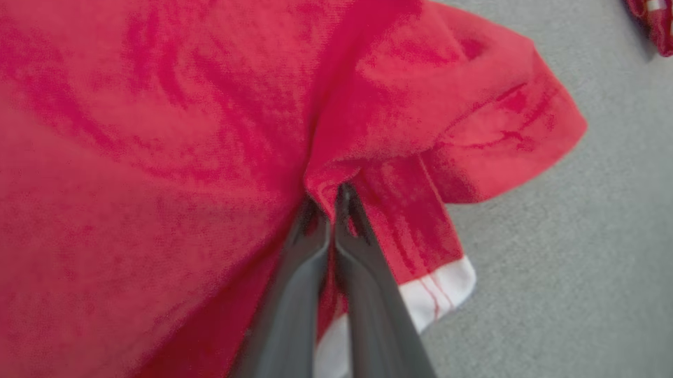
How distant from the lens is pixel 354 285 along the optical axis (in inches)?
2.90

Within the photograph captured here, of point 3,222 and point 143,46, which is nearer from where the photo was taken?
point 3,222

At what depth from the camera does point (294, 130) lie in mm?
106

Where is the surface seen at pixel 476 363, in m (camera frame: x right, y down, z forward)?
(0.049, 0.061, 0.121)

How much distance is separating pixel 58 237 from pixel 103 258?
1.2cm

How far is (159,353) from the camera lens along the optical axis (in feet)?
0.283

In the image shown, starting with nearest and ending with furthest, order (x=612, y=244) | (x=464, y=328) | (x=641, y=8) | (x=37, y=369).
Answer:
(x=37, y=369), (x=464, y=328), (x=612, y=244), (x=641, y=8)

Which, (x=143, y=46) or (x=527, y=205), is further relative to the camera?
(x=527, y=205)

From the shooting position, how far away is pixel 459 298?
10.6 cm

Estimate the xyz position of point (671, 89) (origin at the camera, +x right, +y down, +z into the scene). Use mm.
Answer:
(275, -81, 275)

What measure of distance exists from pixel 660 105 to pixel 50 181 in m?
0.366

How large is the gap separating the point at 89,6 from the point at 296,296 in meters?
0.099

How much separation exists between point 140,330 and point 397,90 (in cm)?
9.4

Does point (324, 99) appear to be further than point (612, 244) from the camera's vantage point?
No

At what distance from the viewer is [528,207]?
150 millimetres

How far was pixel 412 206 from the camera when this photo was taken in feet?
0.350

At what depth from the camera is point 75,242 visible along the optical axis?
0.081 metres

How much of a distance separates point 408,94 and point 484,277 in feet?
0.252

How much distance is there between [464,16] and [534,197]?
8.5 centimetres

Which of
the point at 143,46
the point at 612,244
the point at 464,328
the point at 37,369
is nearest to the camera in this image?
the point at 37,369

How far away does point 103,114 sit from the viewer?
8.8 centimetres

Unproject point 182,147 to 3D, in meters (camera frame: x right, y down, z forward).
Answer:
(-0.044, -0.012, 0.095)

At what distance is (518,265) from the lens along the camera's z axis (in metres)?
0.140
